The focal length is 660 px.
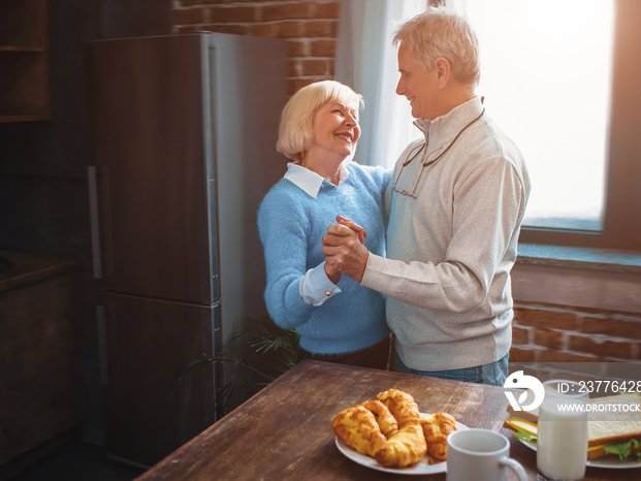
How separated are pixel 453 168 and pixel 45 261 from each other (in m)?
2.06

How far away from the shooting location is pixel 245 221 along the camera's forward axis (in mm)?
2521

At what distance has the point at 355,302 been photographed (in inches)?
71.2

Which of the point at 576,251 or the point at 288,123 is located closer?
the point at 288,123

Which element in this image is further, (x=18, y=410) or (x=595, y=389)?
(x=18, y=410)

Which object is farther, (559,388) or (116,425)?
(116,425)

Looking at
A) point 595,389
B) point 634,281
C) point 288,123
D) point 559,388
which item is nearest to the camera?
point 559,388

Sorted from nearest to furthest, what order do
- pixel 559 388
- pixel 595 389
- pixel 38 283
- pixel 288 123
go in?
pixel 559 388, pixel 595 389, pixel 288 123, pixel 38 283

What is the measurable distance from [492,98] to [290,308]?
1.49 m

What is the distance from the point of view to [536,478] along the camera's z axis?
1.04 m

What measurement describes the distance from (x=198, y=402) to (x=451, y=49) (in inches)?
62.8

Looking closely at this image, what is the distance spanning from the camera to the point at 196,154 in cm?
235

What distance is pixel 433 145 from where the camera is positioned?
5.41 ft

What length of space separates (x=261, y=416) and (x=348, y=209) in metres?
0.74

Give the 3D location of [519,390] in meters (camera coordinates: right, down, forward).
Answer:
(0.40, 0.30, 1.32)

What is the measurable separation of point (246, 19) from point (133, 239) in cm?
108

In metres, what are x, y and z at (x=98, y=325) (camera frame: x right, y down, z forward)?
(-0.90, 0.35, 2.67)

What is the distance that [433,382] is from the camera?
146 cm

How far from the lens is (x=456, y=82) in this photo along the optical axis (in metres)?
1.63

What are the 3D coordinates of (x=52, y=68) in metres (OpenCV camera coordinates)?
(-1.19, -0.76, 2.92)

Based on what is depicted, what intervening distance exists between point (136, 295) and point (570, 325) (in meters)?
1.66

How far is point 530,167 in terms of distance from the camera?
8.76 ft

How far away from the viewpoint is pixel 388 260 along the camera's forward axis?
1484 millimetres
